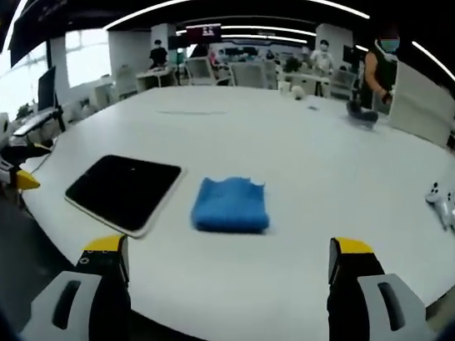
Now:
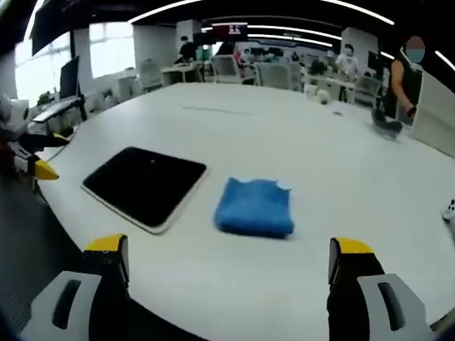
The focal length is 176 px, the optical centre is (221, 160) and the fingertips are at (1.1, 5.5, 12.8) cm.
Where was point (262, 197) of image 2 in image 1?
[237, 194]
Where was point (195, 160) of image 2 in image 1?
[170, 163]
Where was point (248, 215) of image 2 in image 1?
[224, 213]
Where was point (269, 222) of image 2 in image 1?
[245, 218]
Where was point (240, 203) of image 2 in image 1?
[216, 202]
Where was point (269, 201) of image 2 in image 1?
[244, 198]
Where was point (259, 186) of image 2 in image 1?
[233, 184]
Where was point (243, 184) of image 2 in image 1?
[218, 183]
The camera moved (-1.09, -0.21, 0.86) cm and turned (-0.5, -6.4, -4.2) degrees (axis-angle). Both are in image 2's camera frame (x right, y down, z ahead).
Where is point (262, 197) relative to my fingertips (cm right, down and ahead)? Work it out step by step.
In image 1: (237, 194)
Lens distortion: small
Corrected for the turn = (237, 194) rotated by (0.5, 6.4, 4.2) degrees = (255, 195)
Disparity in x = 255 - 262 = -7 px, too small to triangulate
Depth ≈ 23.9 cm
Right of the camera ≈ 5.8 cm
Down from the camera ≈ 5.1 cm
From the fingertips = (right, down, depth) - fingertips = (5.8, 5.1, 23.9) - (1.1, 5.5, 12.8) = (4.7, -0.4, 11.1) cm
Between the fingers? no
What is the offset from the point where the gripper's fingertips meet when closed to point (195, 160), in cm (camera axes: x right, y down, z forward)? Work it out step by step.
In image 1: (170, 163)
Lens distortion: small
Corrected for the turn = (170, 163) rotated by (0.5, 6.4, 4.2) degrees = (191, 158)
Disparity in x = 191 - 195 = -4 px, too small to triangulate
Depth ≈ 34.8 cm
Right of the camera = (x - centre x) * depth / focal length = (195 - 221) * 34.8 / 176 = -5.1 cm
Down from the camera = (y - centre y) * depth / focal length = (160 - 160) * 34.8 / 176 = 0.0 cm
From the fingertips = (right, down, depth) - fingertips = (-5.1, 0.0, 34.8) - (1.1, 5.5, 12.8) = (-6.2, -5.5, 22.0) cm
Between the fingers? no
